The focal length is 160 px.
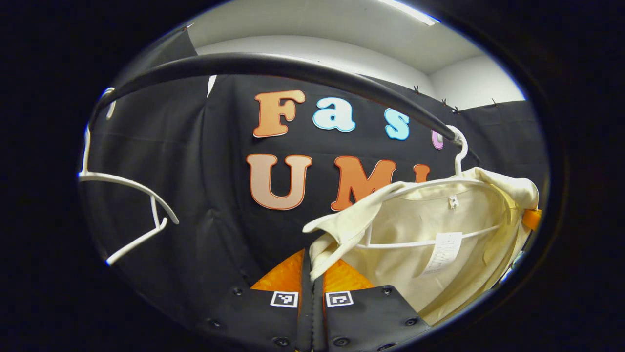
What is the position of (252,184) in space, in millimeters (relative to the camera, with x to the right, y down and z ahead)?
(-303, 41, 759)

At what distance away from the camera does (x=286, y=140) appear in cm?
74.8

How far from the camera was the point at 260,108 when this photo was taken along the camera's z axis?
2.435 ft

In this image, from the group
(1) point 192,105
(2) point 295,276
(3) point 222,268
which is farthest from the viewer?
(3) point 222,268

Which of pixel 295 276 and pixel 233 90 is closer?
pixel 295 276

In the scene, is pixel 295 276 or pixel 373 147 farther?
pixel 373 147

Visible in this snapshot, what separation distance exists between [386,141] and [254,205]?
0.812 meters

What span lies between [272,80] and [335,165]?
0.695 metres

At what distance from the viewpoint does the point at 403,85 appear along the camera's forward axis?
0.771m

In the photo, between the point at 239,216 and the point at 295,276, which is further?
the point at 239,216

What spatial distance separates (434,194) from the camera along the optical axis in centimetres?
17.1

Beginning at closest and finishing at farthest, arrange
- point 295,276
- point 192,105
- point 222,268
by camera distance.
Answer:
1. point 295,276
2. point 192,105
3. point 222,268

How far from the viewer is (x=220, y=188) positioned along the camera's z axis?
748 mm

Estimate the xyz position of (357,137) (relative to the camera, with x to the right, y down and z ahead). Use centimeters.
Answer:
(23.7, -23.6, 76.7)

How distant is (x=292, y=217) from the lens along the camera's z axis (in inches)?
30.35

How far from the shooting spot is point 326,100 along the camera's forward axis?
76.3 cm

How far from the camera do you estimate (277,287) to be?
71 millimetres

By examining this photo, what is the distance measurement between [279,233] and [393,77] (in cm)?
138.0

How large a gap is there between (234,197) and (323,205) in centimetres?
49.6

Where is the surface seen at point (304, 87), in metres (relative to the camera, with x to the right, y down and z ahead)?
(-0.039, -0.584, 0.760)

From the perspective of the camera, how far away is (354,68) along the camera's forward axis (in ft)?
2.627

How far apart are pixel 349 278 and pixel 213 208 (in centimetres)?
86.1

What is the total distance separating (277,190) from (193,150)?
510 mm
